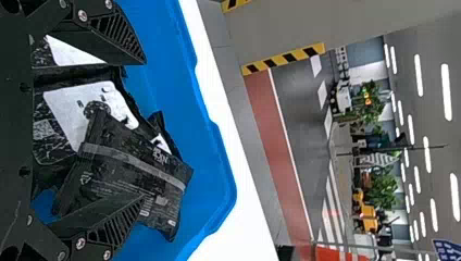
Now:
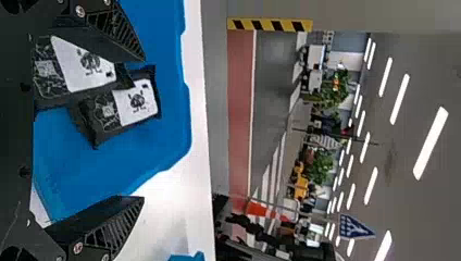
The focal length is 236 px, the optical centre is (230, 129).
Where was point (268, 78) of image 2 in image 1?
[295, 111]
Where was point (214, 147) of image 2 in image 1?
[261, 193]
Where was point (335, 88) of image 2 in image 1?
[368, 102]
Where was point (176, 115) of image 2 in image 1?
[211, 158]
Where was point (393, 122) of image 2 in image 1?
[449, 118]
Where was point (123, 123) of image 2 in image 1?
hidden
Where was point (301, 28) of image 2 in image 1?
[314, 52]
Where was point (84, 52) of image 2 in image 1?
[86, 102]
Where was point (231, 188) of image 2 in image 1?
[291, 235]
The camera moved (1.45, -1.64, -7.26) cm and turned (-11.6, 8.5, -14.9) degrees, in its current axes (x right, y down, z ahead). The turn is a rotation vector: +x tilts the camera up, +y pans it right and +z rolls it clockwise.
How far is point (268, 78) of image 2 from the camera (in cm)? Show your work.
In image 1: (295, 111)
Lens distortion: small
Without the rotation = (295, 111) rotated by (11.6, -8.5, 14.9) degrees = (269, 76)
Parallax in y = 76 - 78 = -2 px, too small to triangulate
Depth by eye ≈ 422.0 cm
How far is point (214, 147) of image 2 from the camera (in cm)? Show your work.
In image 1: (261, 193)
Lens distortion: small
Without the rotation = (261, 193) rotated by (11.6, -8.5, 14.9) degrees = (215, 145)
Parallax in y = 145 - 147 = -2 px, too small to triangulate
Depth by eye ≈ 260.0 cm
